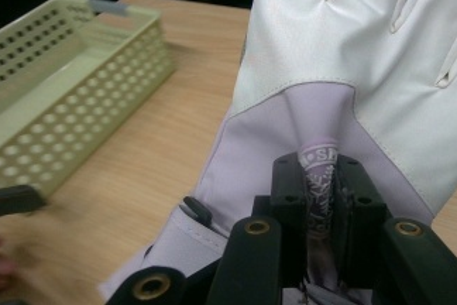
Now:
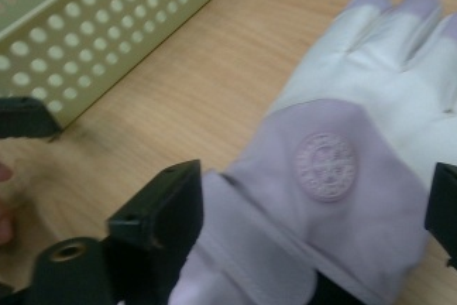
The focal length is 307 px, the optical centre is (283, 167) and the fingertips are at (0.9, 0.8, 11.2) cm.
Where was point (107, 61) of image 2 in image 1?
[75, 148]
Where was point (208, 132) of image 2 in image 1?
[157, 191]
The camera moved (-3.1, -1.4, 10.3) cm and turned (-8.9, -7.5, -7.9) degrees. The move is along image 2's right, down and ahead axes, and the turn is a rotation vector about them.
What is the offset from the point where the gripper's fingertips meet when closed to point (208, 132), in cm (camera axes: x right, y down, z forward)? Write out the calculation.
Same point in image 1: (157, 191)
Lens distortion: small
Corrected for the turn = (157, 191) rotated by (8.9, 7.5, 7.9) degrees = (203, 129)
Disparity in x = 203 − 208 = -5 px, too small to triangulate
Depth by eye ≈ 23.7 cm
Right of the camera = (x − centre x) × depth / focal length = (208 − 283) × 23.7 / 307 = -5.8 cm
Down from the camera = (y − centre y) × depth / focal length = (132 − 167) × 23.7 / 307 = -2.7 cm
From the fingertips = (right, down, depth) − fingertips = (-5.8, -2.7, 23.7) − (0.9, 0.8, 11.2) = (-6.7, -3.5, 12.5) cm
Between the fingers? no
